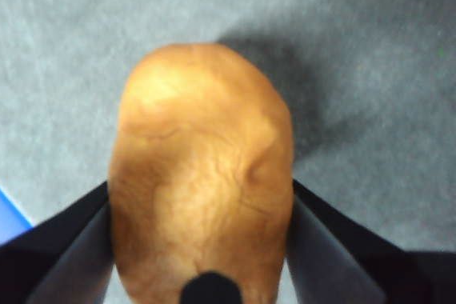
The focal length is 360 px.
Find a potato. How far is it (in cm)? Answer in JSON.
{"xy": [201, 179], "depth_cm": 8.5}
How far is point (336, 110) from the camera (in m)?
0.13
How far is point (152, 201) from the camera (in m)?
0.09
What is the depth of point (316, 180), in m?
0.14
